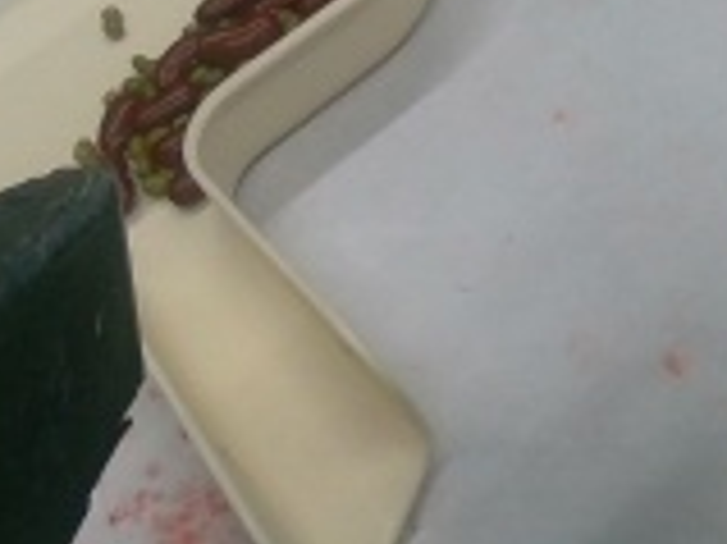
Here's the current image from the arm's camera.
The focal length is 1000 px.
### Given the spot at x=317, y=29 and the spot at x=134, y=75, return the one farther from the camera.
The spot at x=134, y=75

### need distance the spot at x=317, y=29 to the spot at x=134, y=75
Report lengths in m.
0.052 meters

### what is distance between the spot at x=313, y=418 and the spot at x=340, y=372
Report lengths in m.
0.009 meters

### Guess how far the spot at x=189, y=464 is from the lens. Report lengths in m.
0.162 meters

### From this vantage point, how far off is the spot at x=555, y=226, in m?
0.165 meters

